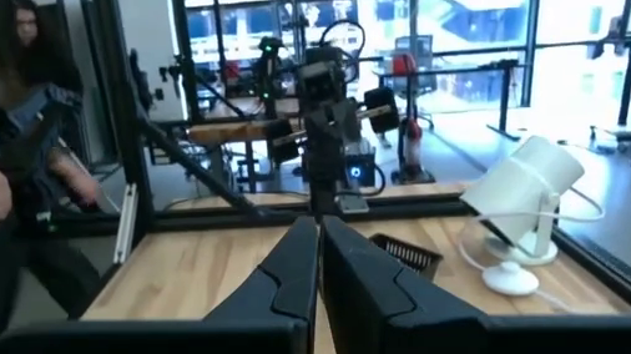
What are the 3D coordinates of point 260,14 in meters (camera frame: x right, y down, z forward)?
(-0.604, -1.760, 4.318)

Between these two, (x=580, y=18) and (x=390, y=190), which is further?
(x=580, y=18)

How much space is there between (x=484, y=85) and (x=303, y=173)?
410.2cm

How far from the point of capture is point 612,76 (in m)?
3.90

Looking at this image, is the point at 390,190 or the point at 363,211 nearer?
the point at 363,211

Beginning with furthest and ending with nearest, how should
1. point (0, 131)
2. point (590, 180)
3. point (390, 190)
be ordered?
point (590, 180), point (390, 190), point (0, 131)

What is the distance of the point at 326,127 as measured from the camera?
0.54 m

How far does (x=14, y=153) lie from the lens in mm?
708

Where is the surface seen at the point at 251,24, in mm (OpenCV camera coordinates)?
(-703, -1664, 4344)

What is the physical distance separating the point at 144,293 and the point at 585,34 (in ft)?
16.42

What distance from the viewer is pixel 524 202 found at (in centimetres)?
60.0

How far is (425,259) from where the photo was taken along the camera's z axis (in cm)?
58.0

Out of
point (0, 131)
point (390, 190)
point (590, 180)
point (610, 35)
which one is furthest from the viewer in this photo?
point (610, 35)

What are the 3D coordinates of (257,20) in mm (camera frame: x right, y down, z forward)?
(-633, -1699, 4334)

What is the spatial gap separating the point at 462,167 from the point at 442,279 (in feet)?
9.01

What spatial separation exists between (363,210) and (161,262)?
0.39m

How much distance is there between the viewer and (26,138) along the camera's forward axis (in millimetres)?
736

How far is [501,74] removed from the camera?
4336 mm

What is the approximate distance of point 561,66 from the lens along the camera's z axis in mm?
4324

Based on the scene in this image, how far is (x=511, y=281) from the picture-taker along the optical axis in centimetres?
56.8

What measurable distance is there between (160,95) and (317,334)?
6.644 ft

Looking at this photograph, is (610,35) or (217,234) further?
(610,35)

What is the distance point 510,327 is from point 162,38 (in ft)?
12.38
